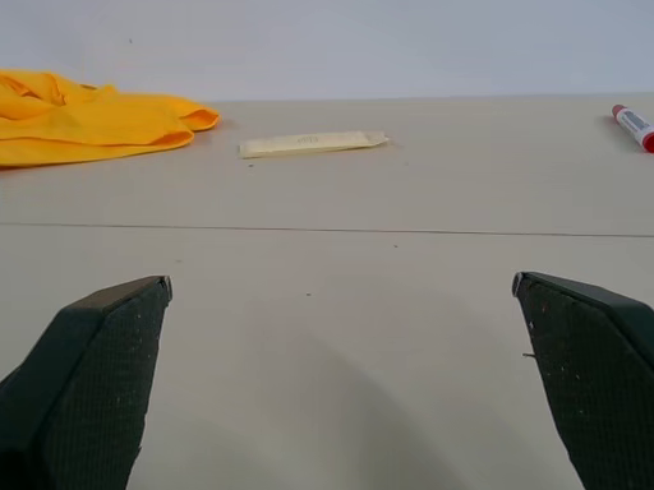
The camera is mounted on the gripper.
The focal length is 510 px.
### Find out if the spot at (566, 259) is farther than 4 in from the camera
True or false?
true

### Compute the depth of the spot at (385, 230) in camera coordinates. Answer in inches. No need to be exact. Leave out the unit.
11

### in the picture how much farther away the spot at (303, 350) is than the spot at (603, 368)
Answer in inches. No need to be exact. Leave out the unit.
4

### Could you estimate how far the spot at (59, 322) is from the camera? Answer in inches. No need to be exact. Leave out the unit.
3

### Along the viewing direction, how far away is the spot at (17, 106)? Answer in inches. No need to be exact. Leave out the unit.
18

### The spot at (17, 106) is how far from the spot at (566, 259)? Answer in inches. No need to be exact. Leave out the unit.
18

